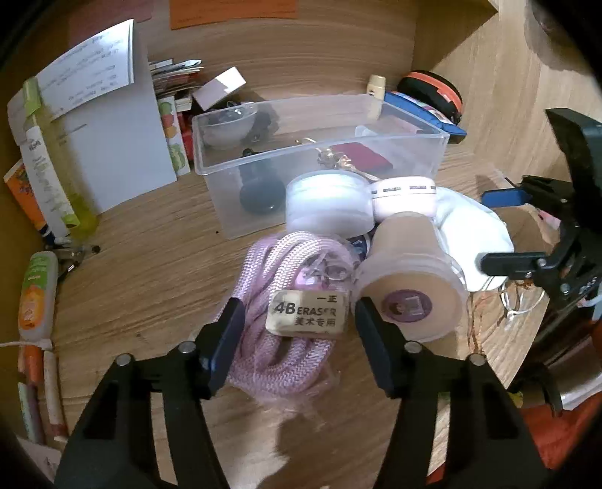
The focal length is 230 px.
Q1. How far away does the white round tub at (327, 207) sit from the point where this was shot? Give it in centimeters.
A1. Close to 14.5 cm.

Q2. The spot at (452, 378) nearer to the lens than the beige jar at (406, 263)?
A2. Yep.

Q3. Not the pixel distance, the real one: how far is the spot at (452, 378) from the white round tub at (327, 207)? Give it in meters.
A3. Roughly 0.118 m in a straight line.

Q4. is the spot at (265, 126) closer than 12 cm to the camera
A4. Nope.

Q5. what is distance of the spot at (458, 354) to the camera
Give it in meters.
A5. 0.122 m from the camera.

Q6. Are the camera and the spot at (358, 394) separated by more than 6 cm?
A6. Yep.

